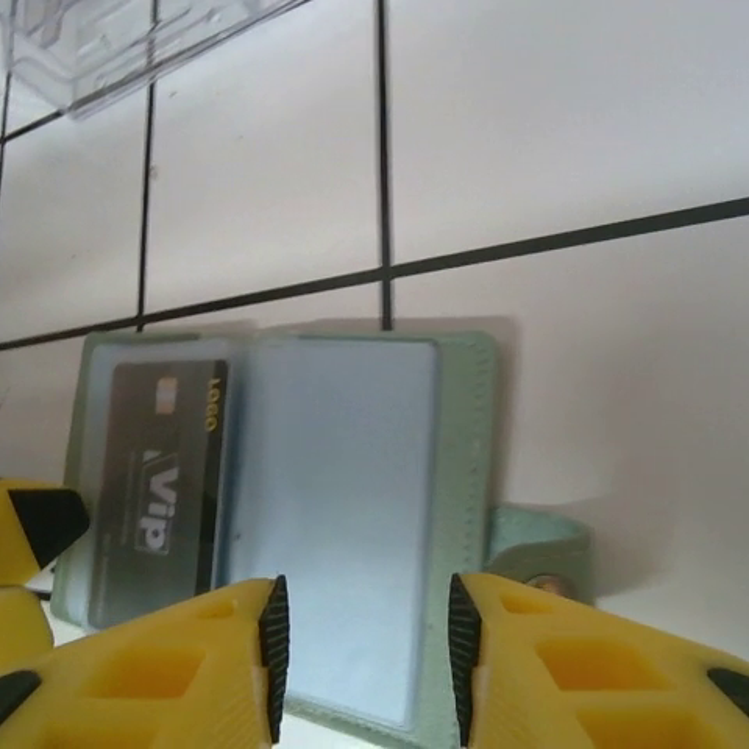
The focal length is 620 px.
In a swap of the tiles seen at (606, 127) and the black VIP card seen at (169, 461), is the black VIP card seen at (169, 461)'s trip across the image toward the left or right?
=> right
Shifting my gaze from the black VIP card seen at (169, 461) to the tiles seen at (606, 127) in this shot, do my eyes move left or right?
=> right
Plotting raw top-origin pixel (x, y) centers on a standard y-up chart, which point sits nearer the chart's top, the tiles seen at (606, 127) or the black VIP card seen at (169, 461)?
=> the black VIP card
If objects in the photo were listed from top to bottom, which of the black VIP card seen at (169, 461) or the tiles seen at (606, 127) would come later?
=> the black VIP card
